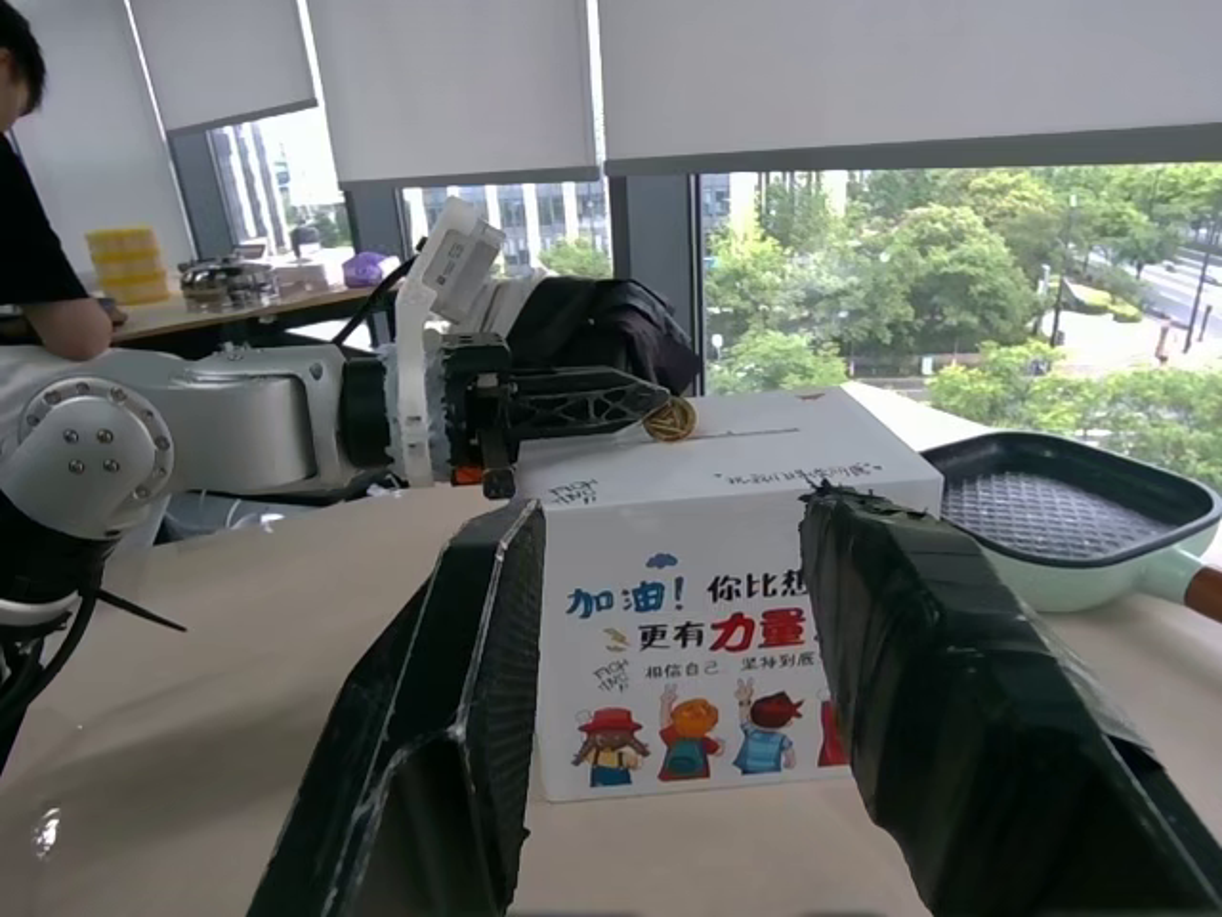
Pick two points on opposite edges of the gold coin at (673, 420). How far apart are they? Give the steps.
Physical span ≈ 2.2 cm
Edges: (656, 438), (690, 404)
Span in pixels = sqrt((690 - 656)^2 + (438 - 404)^2) = 48 px
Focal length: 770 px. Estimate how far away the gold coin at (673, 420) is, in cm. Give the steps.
Depth = focal length * physical span / span in pixels = 770 * 2.2 / 48 = 35.3 cm
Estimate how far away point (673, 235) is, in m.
1.01
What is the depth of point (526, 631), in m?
0.09
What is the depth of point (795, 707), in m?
0.33
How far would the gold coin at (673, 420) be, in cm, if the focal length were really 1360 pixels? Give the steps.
Depth = focal length * physical span / span in pixels = 1360 * 2.2 / 48 = 62.3 cm
